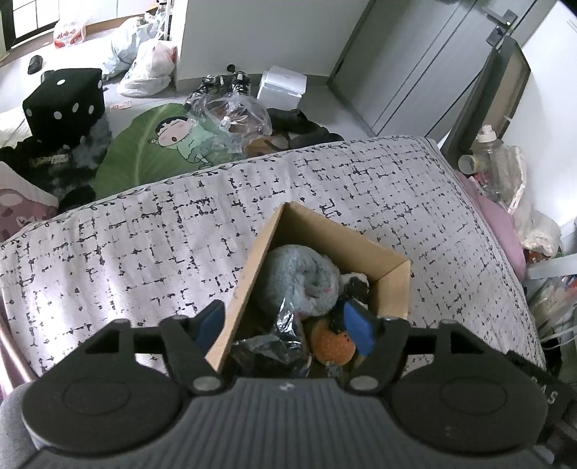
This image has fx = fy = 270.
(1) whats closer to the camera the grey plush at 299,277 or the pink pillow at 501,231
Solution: the grey plush
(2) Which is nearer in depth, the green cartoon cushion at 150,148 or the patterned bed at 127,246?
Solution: the patterned bed
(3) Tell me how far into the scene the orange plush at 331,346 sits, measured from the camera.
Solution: 26.2 cm
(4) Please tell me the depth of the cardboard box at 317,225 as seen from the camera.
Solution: 27.3 cm
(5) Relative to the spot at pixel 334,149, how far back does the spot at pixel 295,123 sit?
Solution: 62.5 cm
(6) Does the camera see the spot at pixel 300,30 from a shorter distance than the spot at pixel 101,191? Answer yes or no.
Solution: no
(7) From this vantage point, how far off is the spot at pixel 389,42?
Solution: 98.8 cm
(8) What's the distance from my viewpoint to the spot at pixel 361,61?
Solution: 118.5 cm
